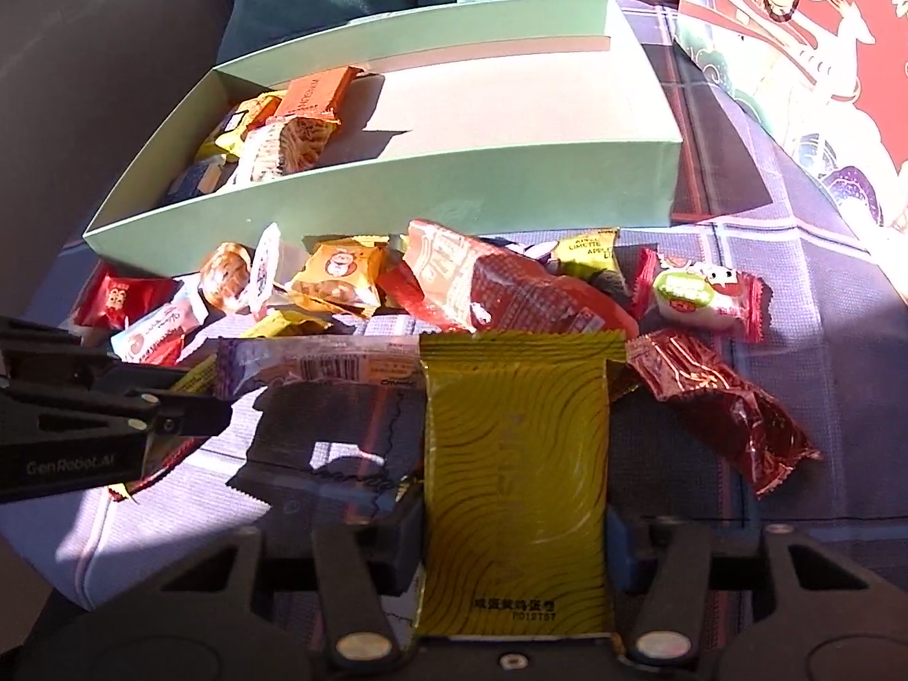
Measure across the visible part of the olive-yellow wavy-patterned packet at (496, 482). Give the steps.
True size ≈ 4.6 cm
Edge pixels: (425, 481), (605, 484)
Size in pixels = √((605 − 425)² + (484 − 481)²) = 180 px
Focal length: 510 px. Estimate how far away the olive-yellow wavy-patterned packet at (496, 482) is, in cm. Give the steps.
Distance from the camera = focal length × true size ÷ size in pixels = 510 × 4.6 ÷ 180 = 13.0 cm
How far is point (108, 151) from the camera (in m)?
0.80
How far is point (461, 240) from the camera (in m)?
0.22
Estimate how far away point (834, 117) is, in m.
0.24
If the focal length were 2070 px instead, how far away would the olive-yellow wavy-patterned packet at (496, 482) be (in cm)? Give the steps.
Distance from the camera = focal length × true size ÷ size in pixels = 2070 × 4.6 ÷ 180 = 52.9 cm
